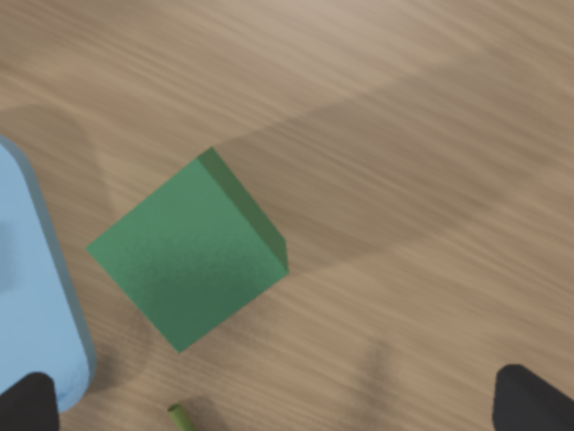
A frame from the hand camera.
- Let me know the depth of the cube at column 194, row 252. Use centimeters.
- That's 16.8 cm.
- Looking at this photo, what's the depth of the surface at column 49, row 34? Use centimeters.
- Roughly 19.7 cm.
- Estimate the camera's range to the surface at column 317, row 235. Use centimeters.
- That's 21.4 cm.
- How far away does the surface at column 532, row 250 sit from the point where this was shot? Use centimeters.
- It's roughly 21.8 cm from the lens.
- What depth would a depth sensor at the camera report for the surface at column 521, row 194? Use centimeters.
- 21.3 cm from the camera.
